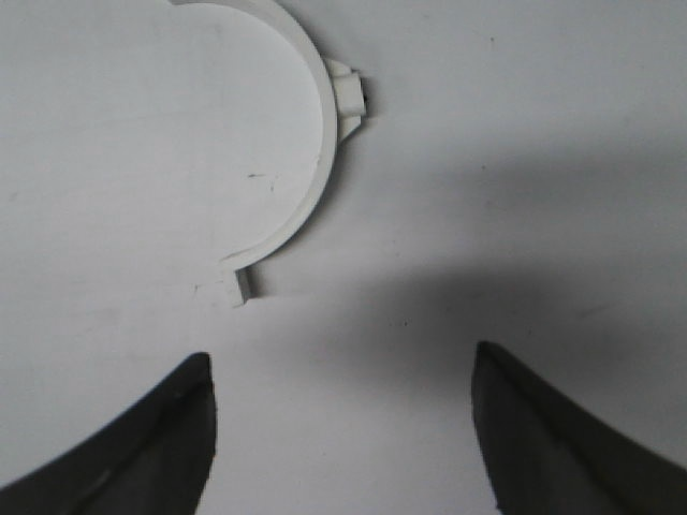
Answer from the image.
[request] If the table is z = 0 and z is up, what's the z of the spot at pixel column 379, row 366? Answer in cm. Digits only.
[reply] 0.0
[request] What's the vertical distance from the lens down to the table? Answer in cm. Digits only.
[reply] 23.9
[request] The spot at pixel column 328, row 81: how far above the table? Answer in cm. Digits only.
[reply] 2.0
